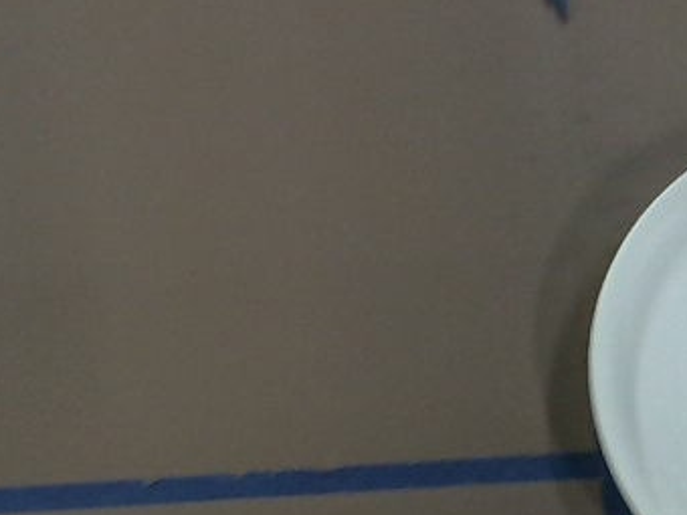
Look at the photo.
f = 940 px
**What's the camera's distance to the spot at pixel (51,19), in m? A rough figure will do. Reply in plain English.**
The distance from the camera to the spot at pixel (51,19) is 0.37 m.

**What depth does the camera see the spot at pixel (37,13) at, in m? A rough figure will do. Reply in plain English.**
The estimated depth of the spot at pixel (37,13) from the camera is 0.37 m.

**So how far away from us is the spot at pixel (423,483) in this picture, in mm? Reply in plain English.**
The distance from the camera to the spot at pixel (423,483) is 334 mm.

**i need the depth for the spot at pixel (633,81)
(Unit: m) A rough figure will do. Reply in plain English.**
From the lens, the spot at pixel (633,81) is about 0.36 m away.

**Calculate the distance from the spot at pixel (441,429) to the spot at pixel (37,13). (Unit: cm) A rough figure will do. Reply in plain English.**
The spot at pixel (37,13) lies at a distance from the spot at pixel (441,429) of about 22 cm.

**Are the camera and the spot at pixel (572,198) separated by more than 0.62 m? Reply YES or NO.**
NO

